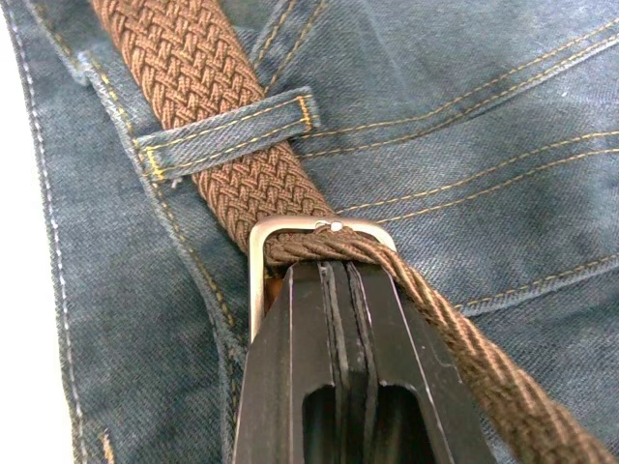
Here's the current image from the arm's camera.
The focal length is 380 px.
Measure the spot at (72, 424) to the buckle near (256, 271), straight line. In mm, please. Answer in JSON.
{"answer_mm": 55}

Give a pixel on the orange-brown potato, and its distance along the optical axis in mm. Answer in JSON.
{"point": null, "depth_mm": null}

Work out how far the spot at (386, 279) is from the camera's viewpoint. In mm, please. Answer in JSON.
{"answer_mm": 76}

